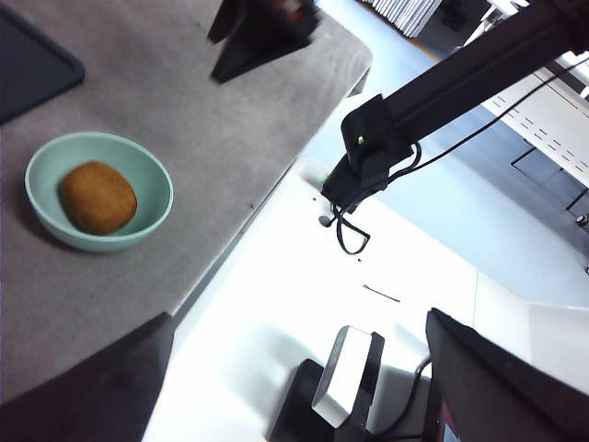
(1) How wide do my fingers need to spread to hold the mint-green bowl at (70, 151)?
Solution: about 12.0 centimeters
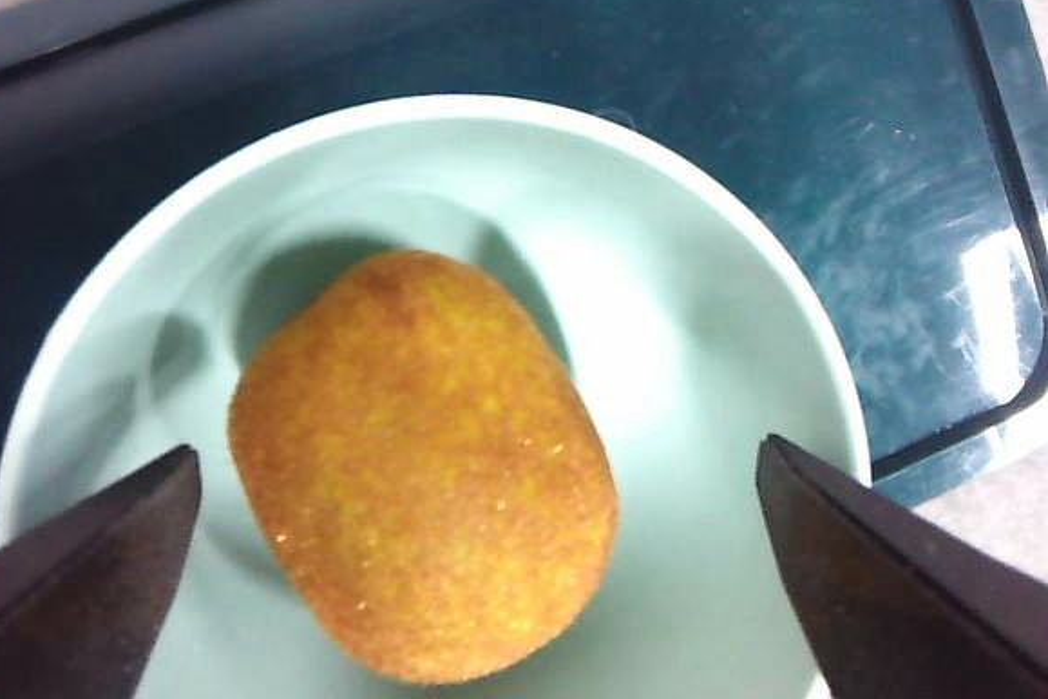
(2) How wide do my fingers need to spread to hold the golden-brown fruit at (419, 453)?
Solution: about 5.4 centimeters
